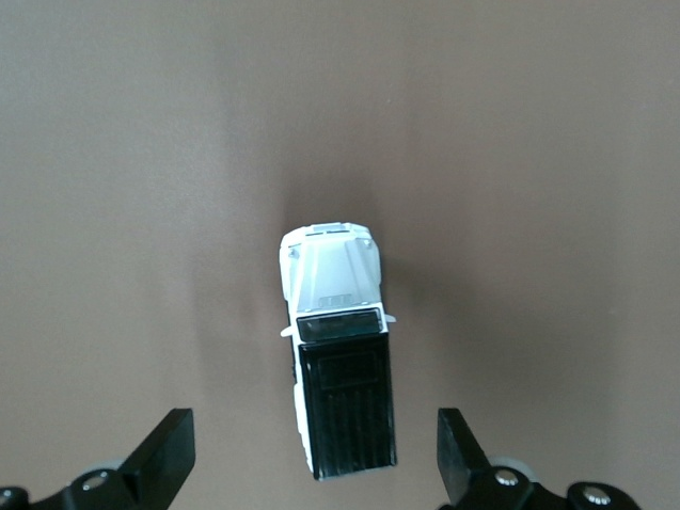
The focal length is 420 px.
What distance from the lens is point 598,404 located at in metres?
0.275

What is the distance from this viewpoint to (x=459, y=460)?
4.63 inches

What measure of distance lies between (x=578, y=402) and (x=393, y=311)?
14.6 centimetres

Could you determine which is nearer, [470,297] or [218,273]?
[218,273]

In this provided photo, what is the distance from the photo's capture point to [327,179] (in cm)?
22.9

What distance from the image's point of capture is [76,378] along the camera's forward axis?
0.224 m

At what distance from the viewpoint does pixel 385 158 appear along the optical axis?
23.2cm

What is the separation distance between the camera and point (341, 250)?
0.656 ft

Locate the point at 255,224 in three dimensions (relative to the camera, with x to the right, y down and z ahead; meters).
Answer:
(-0.046, -0.017, 0.227)

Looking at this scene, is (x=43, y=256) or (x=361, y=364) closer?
(x=361, y=364)

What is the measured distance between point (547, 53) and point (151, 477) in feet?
0.910

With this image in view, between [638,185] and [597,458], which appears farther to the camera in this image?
[597,458]

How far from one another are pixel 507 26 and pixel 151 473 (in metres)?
0.268

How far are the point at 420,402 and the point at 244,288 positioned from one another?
0.422 ft

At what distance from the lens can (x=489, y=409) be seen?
26.3cm

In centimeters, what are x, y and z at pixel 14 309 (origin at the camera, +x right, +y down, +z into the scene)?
(-17.0, 2.9, 21.5)

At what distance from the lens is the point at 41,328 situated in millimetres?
218

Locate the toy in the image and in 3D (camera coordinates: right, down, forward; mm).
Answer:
(336, 363), at (-1, 50, 189)
